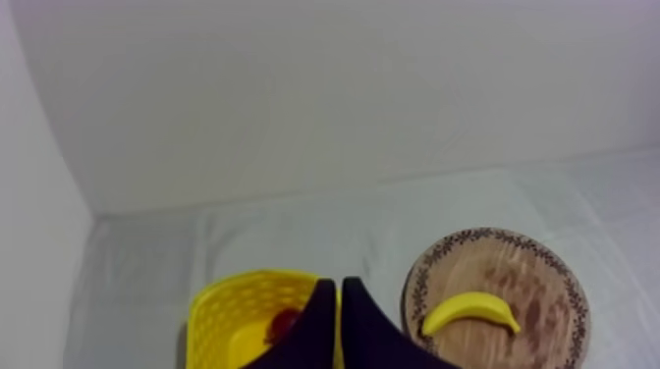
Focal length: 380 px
Who is nearer to the camera, the yellow basket located at <221, 313> or the spot at pixel <85, 181>? Reply in plain English.

The yellow basket located at <221, 313> is in front.

How far back from the lens is the spot at pixel <490, 351> in cm? Reply in plain English.

47.4 centimeters or so.

Along the viewing direction, how far away is the spot at pixel <604, 50> in cm? Reply in plain English.

59.7 centimeters from the camera.

Check whether the distance from the camera to the spot at pixel <490, 248> exceeds 32 centimeters.

yes

For this image, determine the depth of the spot at pixel <190, 65>. [cm] Reply in plain English.

The camera is 53.1 centimeters from the spot at pixel <190, 65>.

Tell me the distance from the viewpoint to the spot at pixel <463, 319>. [cm] Reply in plain English.

Roughly 51.5 centimeters.

Distance between the yellow basket located at <221, 313> and the spot at pixel <490, 351> please
[cm] Reply in plain English.

Somewhere around 37.7 centimeters.

Determine the distance from the spot at pixel <463, 319> to the spot at pixel <604, 50>. [cm] Reply in plain English.

About 61.3 centimeters.

